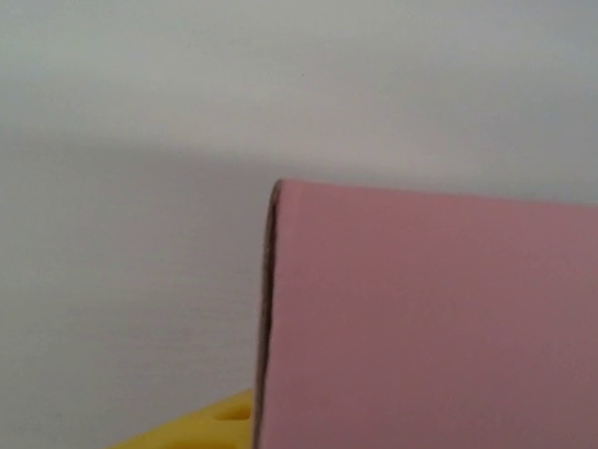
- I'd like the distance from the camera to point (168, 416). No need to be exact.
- about 184 millimeters
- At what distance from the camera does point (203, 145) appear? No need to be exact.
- about 249 millimeters
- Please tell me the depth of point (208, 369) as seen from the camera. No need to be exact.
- about 198 millimeters
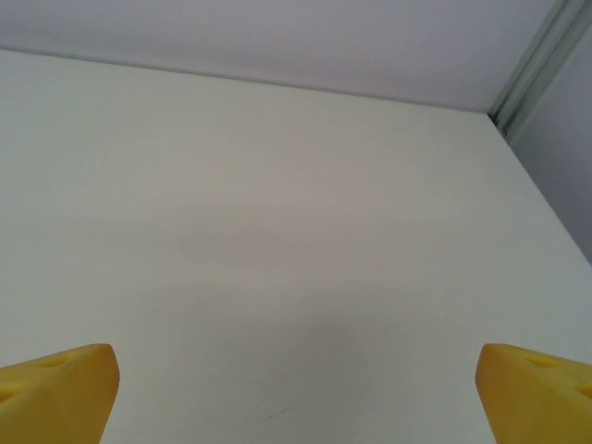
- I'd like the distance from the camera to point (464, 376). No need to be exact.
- about 228 millimeters
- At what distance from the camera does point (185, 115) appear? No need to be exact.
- about 375 millimeters
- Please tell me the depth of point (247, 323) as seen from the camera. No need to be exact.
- about 231 millimeters
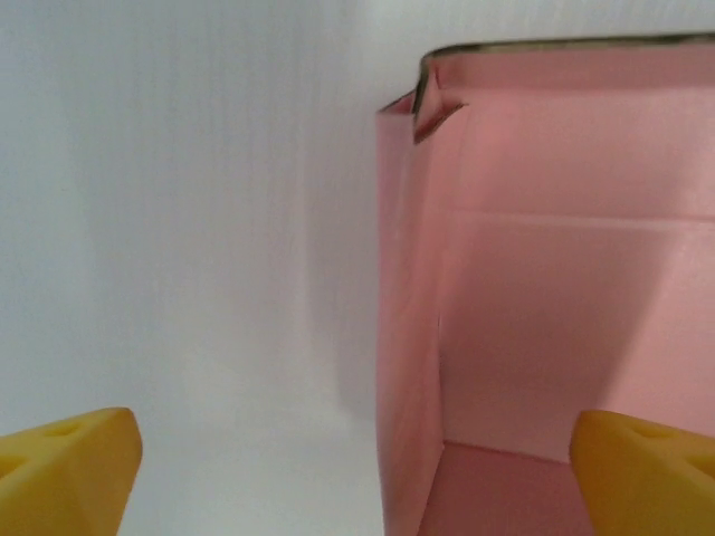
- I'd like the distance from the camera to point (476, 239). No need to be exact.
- about 109 millimeters
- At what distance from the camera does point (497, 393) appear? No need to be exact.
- about 126 millimeters
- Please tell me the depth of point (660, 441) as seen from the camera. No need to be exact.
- about 75 millimeters
